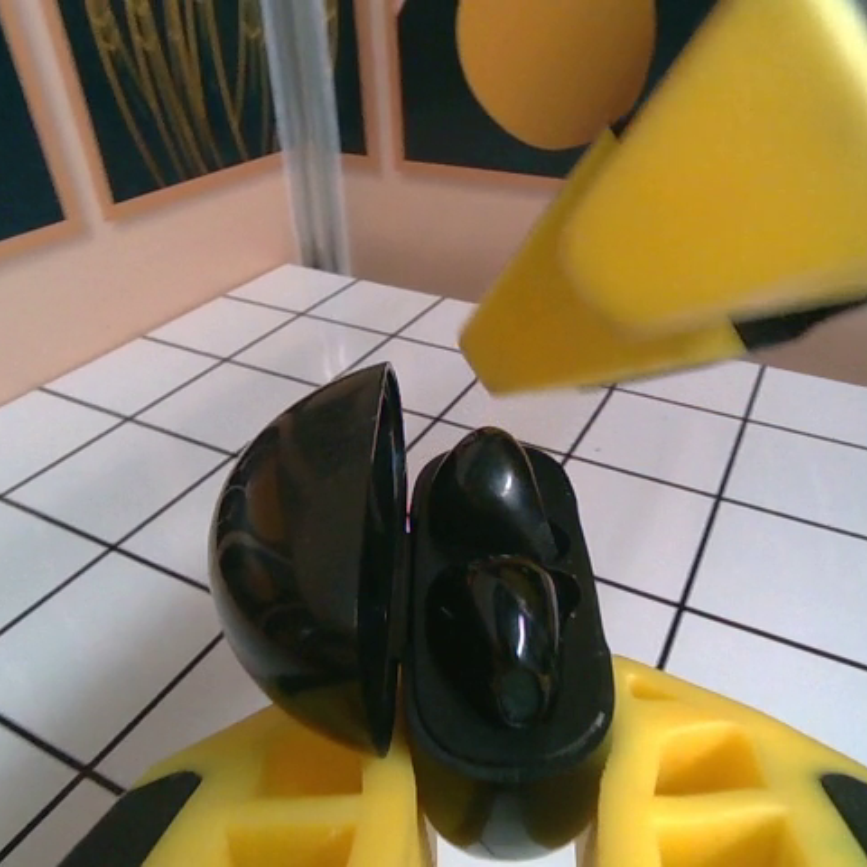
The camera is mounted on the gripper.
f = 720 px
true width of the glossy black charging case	43 mm
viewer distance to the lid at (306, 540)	61 mm
